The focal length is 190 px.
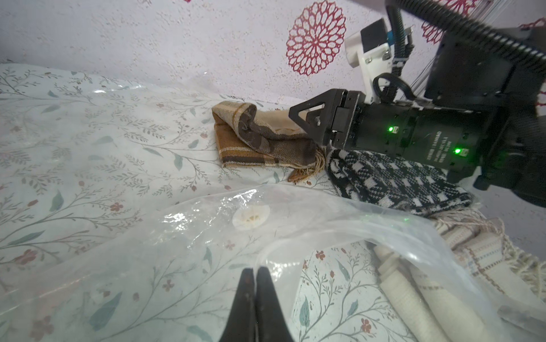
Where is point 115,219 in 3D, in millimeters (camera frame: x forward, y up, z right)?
(251, -62, -190)

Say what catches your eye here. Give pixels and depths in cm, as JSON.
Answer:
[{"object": "vacuum bag", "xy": [206, 237], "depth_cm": 26.4}]

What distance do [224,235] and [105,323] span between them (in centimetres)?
14.1

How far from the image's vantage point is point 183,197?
0.297m

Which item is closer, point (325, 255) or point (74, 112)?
point (325, 255)

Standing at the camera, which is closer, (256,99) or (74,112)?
(74,112)

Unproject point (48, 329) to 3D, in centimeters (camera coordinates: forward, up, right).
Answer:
(17.2, -13.6, -19.1)

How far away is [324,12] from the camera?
0.478 metres

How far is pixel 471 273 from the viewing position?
278 millimetres

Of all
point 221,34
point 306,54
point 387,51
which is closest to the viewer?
point 387,51

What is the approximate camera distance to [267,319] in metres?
0.065

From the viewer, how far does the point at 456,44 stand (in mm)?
158

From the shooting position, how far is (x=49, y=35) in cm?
38.8

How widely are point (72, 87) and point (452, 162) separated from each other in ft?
2.014

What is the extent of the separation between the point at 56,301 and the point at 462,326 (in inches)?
17.42

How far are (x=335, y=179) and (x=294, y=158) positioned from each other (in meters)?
0.106

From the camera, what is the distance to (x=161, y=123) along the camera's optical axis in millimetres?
387

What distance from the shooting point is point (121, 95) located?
408 mm
